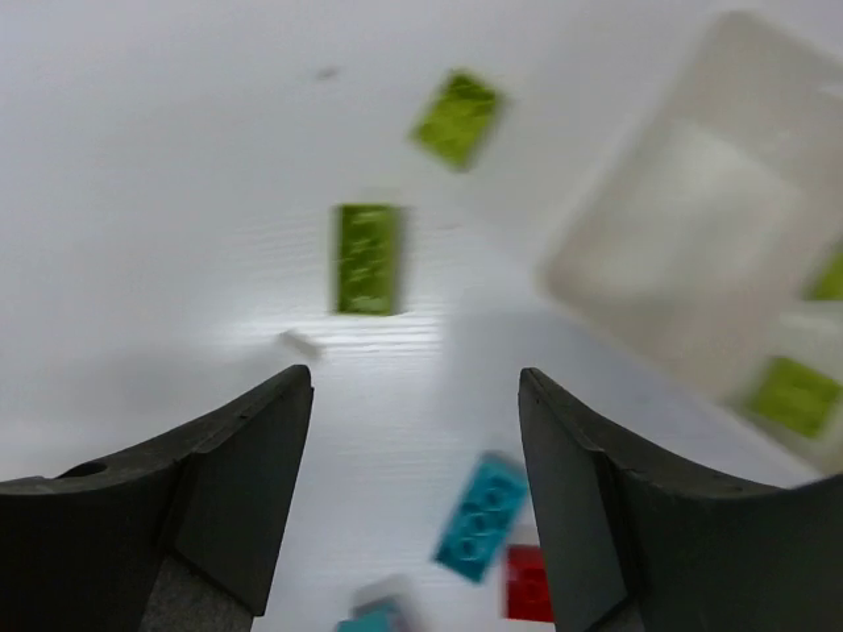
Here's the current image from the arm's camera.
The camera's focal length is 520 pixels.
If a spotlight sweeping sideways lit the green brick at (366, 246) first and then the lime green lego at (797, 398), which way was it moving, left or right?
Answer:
Right
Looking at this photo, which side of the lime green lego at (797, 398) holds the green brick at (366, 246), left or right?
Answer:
Left
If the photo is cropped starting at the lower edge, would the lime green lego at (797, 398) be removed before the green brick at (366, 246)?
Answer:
Yes
